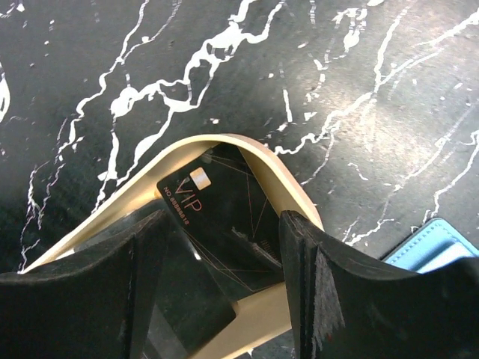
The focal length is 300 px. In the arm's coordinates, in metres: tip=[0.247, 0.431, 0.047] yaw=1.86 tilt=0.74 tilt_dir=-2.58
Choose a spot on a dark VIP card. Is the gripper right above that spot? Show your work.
Dark VIP card: pixel (215, 197)
Spot straight below the gripper: (232, 206)
Offset right in the picture ≈ -0.010 m
Offset up in the picture ≈ 0.005 m
Picture right, in the arm's axes = (cos(yaw), sin(yaw)) = (cos(1.86), sin(1.86)) = (-0.285, 0.958)
Picture up, in the arm's axes = (-sin(yaw), cos(yaw)) = (-0.958, -0.285)
Move = offset right * picture right + offset up * picture up = -0.010 * (-0.285, 0.958) + 0.005 * (-0.958, -0.285) = (-0.002, -0.011) m
Goal = tip + move = (0.247, 0.431) + (-0.002, -0.011) = (0.245, 0.420) m
Distance to move = sqrt((-0.002)^2 + (-0.011)^2) = 0.011 m
Lined up (within 0.02 m)? 0.011 < 0.02, so yes
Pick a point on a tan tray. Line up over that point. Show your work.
Tan tray: pixel (262, 319)
Spot straight below the gripper: (232, 206)
Offset right in the picture ≈ 0.020 m
Offset up in the picture ≈ -0.060 m
Picture right, in the arm's axes = (cos(yaw), sin(yaw)) = (cos(1.86), sin(1.86)) = (-0.285, 0.958)
Picture up, in the arm's axes = (-sin(yaw), cos(yaw)) = (-0.958, -0.285)
Move = offset right * picture right + offset up * picture up = 0.020 * (-0.285, 0.958) + (-0.060) * (-0.958, -0.285) = (0.052, 0.036) m
Goal = tip + move = (0.247, 0.431) + (0.052, 0.036) = (0.299, 0.467) m
Distance to move = sqrt(0.052^2 + 0.036^2) = 0.063 m
Lined up already (within 0.02 m)? 0.063 >= 0.02, so no
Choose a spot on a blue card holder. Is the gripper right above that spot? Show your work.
Blue card holder: pixel (436, 244)
Spot straight below the gripper: (232, 206)
Offset right in the picture ≈ 0.111 m
Offset up in the picture ≈ -0.017 m
Picture right, in the arm's axes = (cos(yaw), sin(yaw)) = (cos(1.86), sin(1.86)) = (-0.285, 0.958)
Picture up, in the arm's axes = (-sin(yaw), cos(yaw)) = (-0.958, -0.285)
Move = offset right * picture right + offset up * picture up = 0.111 * (-0.285, 0.958) + (-0.017) * (-0.958, -0.285) = (-0.015, 0.111) m
Goal = tip + move = (0.247, 0.431) + (-0.015, 0.111) = (0.232, 0.542) m
Distance to move = sqrt((-0.015)^2 + 0.111^2) = 0.112 m
Lined up (within 0.02 m)? 0.112 >= 0.02, so no
